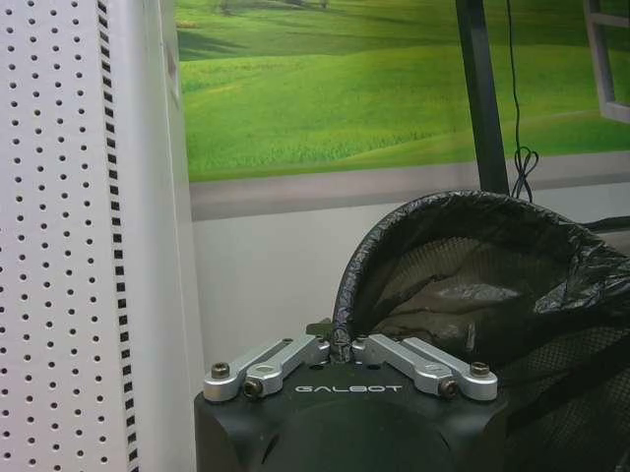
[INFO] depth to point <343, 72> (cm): 89.6
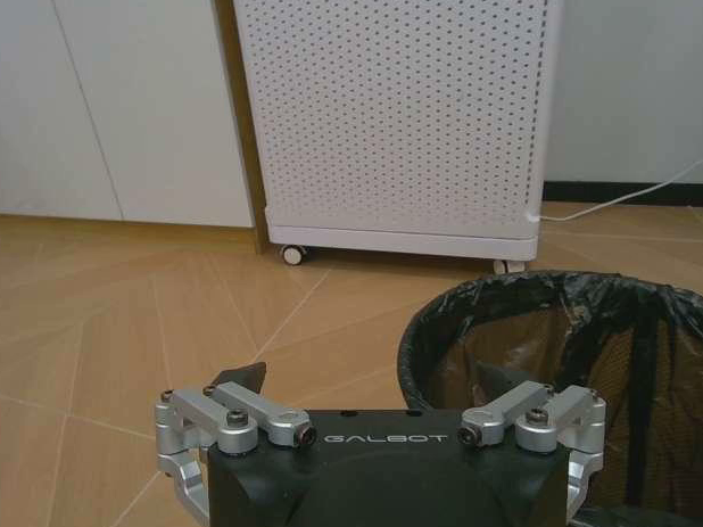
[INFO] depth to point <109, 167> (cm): 108.2
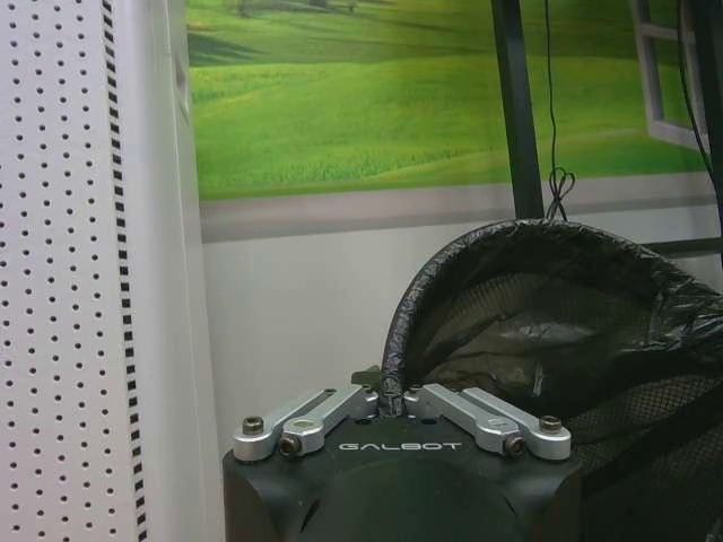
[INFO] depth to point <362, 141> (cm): 93.3
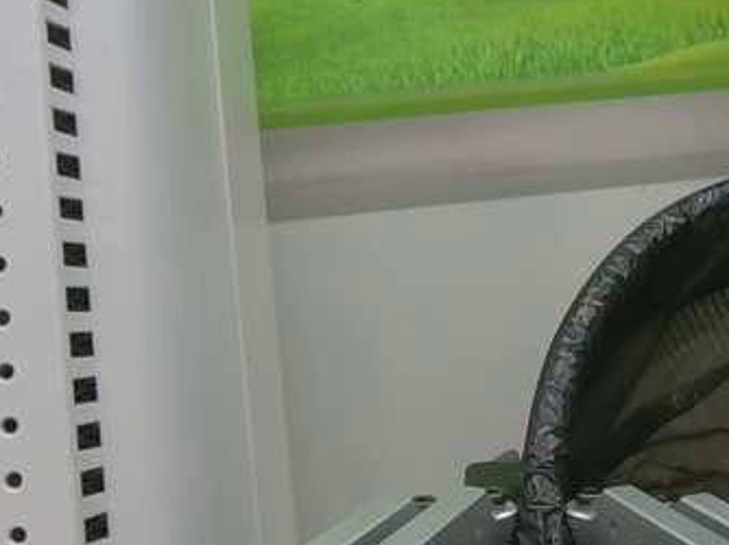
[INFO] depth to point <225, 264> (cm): 37.9
